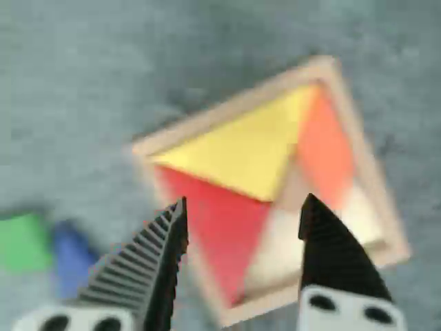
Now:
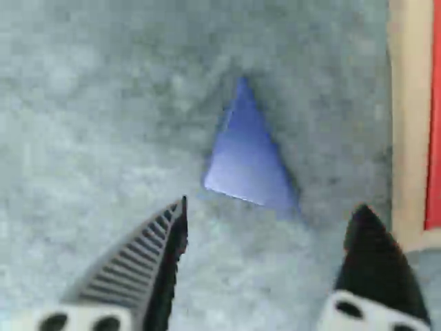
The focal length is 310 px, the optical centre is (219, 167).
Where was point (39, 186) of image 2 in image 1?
out of view
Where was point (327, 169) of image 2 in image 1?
hidden
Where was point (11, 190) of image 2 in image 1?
out of view
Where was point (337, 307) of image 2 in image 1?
on the gripper
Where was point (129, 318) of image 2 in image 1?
on the gripper
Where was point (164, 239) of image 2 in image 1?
on the gripper
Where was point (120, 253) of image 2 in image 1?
on the gripper
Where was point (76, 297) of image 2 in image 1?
on the gripper
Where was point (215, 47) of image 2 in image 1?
[43, 218]
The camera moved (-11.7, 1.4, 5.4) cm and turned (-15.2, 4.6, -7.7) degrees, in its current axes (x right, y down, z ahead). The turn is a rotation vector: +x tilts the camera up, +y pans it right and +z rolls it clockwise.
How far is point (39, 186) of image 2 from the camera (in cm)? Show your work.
In image 1: out of view, so can't triangulate
Estimated depth ≈ 14.1 cm
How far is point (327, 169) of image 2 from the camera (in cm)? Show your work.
In image 1: hidden, so can't triangulate
Estimated depth ≈ 14.0 cm
